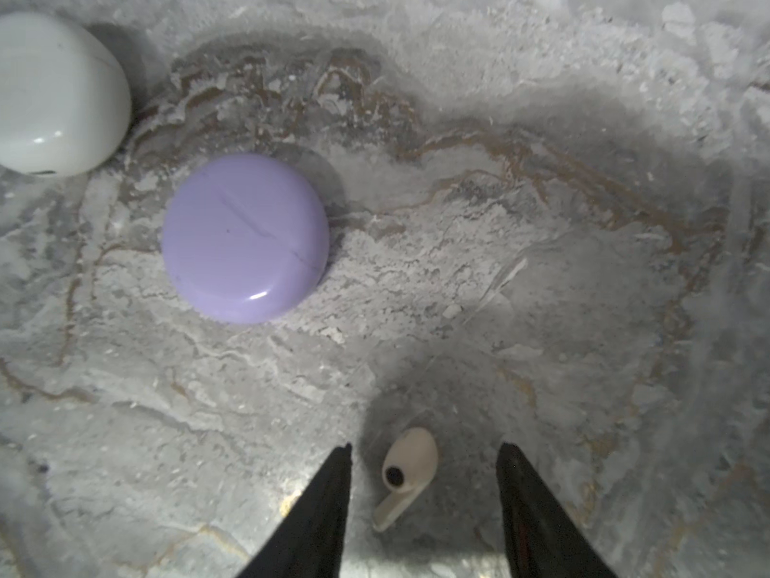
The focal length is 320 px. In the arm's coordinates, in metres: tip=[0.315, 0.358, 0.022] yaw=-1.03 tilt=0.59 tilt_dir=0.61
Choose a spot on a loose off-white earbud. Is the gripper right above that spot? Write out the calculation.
Loose off-white earbud: pixel (411, 463)
Spot straight below the gripper: (422, 457)
Offset right in the image ≈ -0.003 m
Offset up in the image ≈ -0.002 m
Image right, in the arm's axes = (cos(yaw), sin(yaw)) = (cos(-1.03), sin(-1.03)) = (0.515, -0.857)
Image up, in the arm's axes = (-sin(yaw), cos(yaw)) = (0.857, 0.515)
Move = offset right × image right + offset up × image up = -0.003 × (0.515, -0.857) + (-0.002) × (0.857, 0.515) = (-0.003, 0.002) m
New position = tip + move = (0.315, 0.358) + (-0.003, 0.002) = (0.312, 0.360) m
Distance to move = √((-0.003)² + 0.002²) = 0.004 m
Lined up (within 0.02 m)? 0.004 < 0.02, so yes
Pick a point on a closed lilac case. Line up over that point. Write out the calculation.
Closed lilac case: pixel (245, 237)
Spot straight below the gripper: (422, 457)
Offset right in the image ≈ -0.051 m
Offset up in the image ≈ 0.061 m
Image right, in the arm's axes = (cos(yaw), sin(yaw)) = (cos(-1.03), sin(-1.03)) = (0.515, -0.857)
Image up, in the arm's axes = (-sin(yaw), cos(yaw)) = (0.857, 0.515)
Move = offset right × image right + offset up × image up = -0.051 × (0.515, -0.857) + 0.061 × (0.857, 0.515) = (0.026, 0.075) m
New position = tip + move = (0.315, 0.358) + (0.026, 0.075) = (0.341, 0.433) m
Distance to move = √(0.026² + 0.075²) = 0.079 m
Lined up before moving (within 0.02 m)? 0.079 ≥ 0.02, so no
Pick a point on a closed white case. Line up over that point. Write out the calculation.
Closed white case: pixel (45, 95)
Spot straight below the gripper: (422, 457)
Offset right in the image ≈ -0.115 m
Offset up in the image ≈ 0.103 m
Image right, in the arm's axes = (cos(yaw), sin(yaw)) = (cos(-1.03), sin(-1.03)) = (0.515, -0.857)
Image up, in the arm's axes = (-sin(yaw), cos(yaw)) = (0.857, 0.515)
Move = offset right × image right + offset up × image up = -0.115 × (0.515, -0.857) + 0.103 × (0.857, 0.515) = (0.029, 0.152) m
New position = tip + move = (0.315, 0.358) + (0.029, 0.152) = (0.344, 0.510) m
Distance to move = √(0.029² + 0.152²) = 0.155 m
Lined up before moving (within 0.02 m)? 0.155 ≥ 0.02, so no
